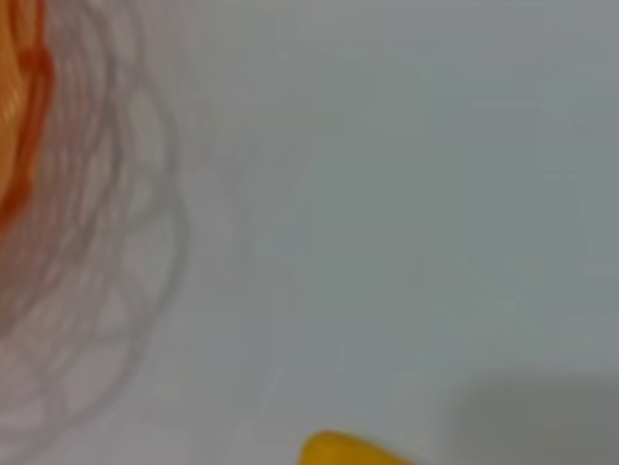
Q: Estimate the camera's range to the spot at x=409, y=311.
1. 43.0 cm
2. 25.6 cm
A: 2.
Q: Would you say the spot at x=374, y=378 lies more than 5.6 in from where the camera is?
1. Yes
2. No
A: 1.
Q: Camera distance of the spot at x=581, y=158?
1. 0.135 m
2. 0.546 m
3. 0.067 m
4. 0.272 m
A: 4.
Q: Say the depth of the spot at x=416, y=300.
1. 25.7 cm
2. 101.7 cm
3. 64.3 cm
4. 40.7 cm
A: 1.
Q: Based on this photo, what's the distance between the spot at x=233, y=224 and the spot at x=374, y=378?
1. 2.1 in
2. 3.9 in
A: 1.
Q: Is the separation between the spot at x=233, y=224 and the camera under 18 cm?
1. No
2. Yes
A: 1.
